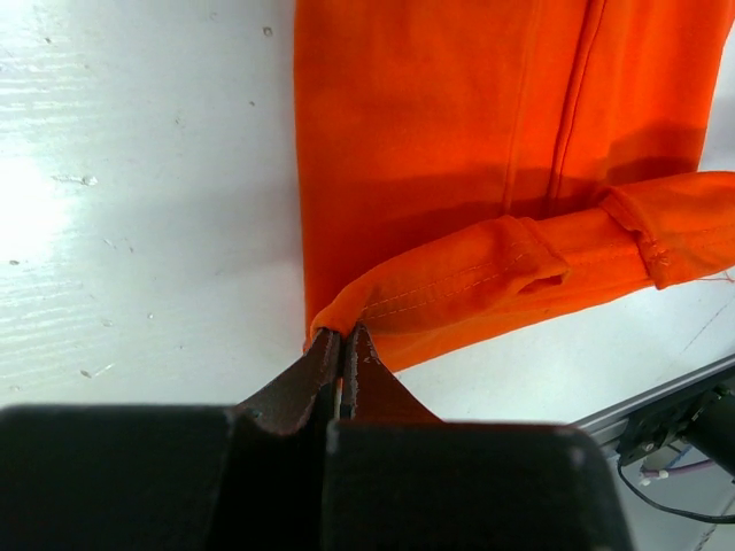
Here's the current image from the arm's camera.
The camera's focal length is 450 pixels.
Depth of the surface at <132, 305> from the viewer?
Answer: 16.7 cm
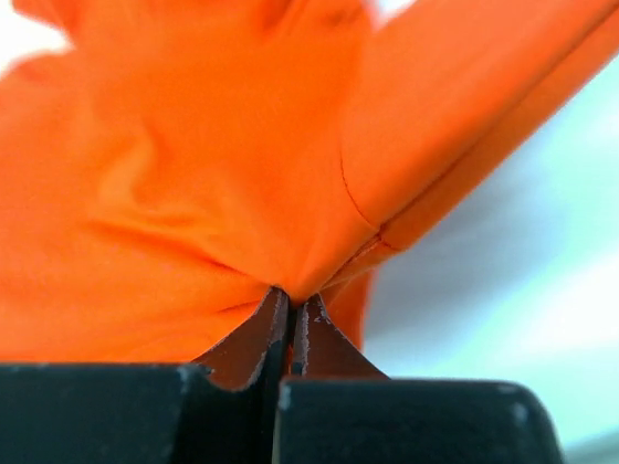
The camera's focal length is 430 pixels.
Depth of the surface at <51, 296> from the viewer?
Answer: 23.1 cm
